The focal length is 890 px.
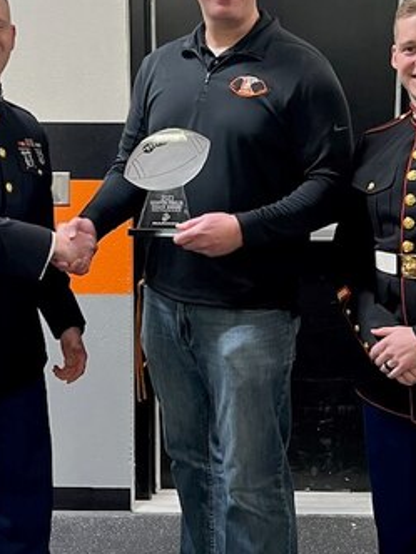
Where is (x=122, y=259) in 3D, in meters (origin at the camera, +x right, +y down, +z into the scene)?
(-0.28, -0.06, 2.94)

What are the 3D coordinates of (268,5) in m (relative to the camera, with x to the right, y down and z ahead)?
(0.20, -0.89, 2.90)

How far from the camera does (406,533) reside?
1.92 metres

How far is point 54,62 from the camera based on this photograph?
2.85 m

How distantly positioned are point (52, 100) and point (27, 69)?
127 mm

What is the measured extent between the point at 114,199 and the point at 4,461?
25.1 inches

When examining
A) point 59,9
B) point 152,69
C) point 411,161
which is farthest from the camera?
point 59,9

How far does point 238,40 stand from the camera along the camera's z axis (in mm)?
1957

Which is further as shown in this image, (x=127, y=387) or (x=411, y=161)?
(x=127, y=387)

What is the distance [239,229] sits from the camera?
1.83m

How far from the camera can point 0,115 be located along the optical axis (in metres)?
1.98

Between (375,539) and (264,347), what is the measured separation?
48.1 inches

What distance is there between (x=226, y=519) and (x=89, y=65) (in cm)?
154

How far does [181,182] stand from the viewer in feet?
6.13

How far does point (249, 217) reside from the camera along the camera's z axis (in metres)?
1.84

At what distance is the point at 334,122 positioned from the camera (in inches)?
75.4

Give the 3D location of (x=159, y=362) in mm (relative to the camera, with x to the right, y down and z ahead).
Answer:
(-113, 200, 2110)

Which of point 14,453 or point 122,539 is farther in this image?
point 122,539

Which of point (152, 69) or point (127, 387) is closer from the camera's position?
point (152, 69)

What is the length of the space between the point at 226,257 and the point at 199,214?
11 centimetres

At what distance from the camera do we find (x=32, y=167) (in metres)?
2.02

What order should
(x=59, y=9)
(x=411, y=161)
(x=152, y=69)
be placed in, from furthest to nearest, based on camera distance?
(x=59, y=9), (x=152, y=69), (x=411, y=161)

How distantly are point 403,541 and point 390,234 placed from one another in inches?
26.1
